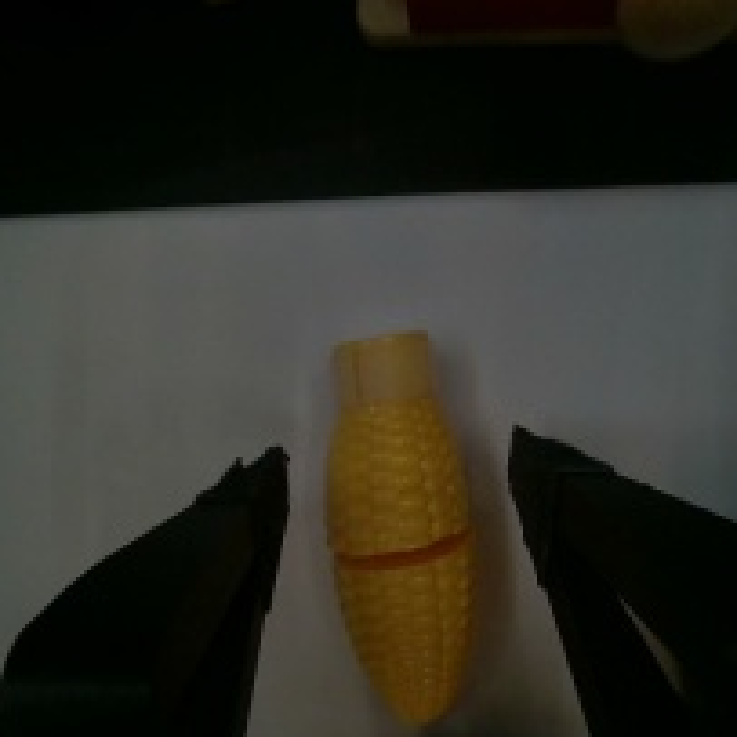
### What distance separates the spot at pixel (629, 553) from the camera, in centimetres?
9.0 cm

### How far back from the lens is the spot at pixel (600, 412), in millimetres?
149 mm

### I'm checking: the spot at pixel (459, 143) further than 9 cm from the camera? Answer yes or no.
Yes

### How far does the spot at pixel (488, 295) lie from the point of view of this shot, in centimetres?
15.5 cm

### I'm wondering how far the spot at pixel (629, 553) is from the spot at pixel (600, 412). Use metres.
0.064 m

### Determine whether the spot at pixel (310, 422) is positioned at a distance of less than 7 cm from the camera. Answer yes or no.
No

